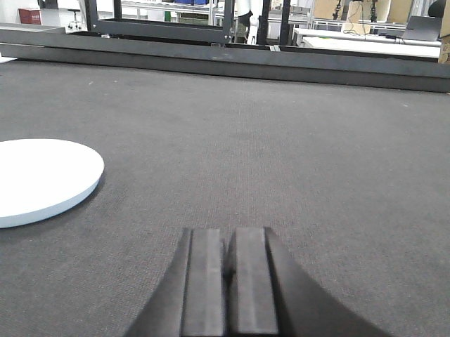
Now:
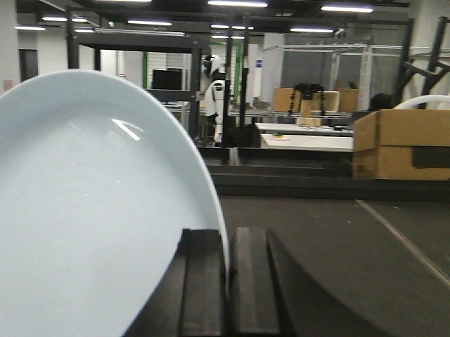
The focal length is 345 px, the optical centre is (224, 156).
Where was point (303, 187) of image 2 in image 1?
[367, 72]
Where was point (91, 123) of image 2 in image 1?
out of view
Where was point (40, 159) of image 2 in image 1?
out of view
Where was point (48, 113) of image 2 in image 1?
out of view
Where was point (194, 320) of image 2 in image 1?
on the gripper
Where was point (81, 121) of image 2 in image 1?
out of view
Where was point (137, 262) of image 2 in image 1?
out of view
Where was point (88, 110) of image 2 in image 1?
out of view
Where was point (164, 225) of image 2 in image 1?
out of view
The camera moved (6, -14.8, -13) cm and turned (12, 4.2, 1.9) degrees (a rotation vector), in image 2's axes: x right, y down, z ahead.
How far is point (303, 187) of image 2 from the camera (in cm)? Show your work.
Same point in image 1: (367, 72)
Lens distortion: small
Corrected for the turn = (367, 72) rotated by (-12, -4.2, -1.9) degrees = (333, 143)
Disparity in y = 143 − 187 = -44 px
Pixels from centre = 143 − 156 = -13 px
Depth = (focal length × move down − pixels from centre × move ahead) ÷ disparity = (345 × (-14.8) − (-13) × (-13)) ÷ (-44) = (-5106 − 169) ÷ (-44) = -5275 ÷ (-44) = 119.9 cm
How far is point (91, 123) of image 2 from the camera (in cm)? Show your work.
Same point in image 1: out of view, so can't triangulate
Depth by eye ≈ 18.6 cm
